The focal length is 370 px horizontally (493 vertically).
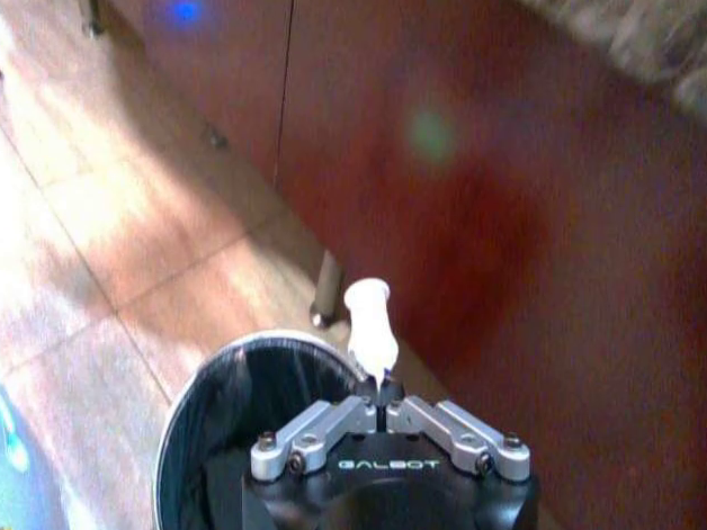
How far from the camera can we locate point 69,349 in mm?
623

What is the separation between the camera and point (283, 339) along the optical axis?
0.392 m

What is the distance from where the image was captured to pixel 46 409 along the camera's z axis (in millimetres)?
570

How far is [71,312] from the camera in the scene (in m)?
0.655

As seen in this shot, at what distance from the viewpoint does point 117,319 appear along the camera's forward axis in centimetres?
67.2

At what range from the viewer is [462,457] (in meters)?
0.123

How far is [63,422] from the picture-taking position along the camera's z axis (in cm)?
56.7

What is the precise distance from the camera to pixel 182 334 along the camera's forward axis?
69.0 centimetres
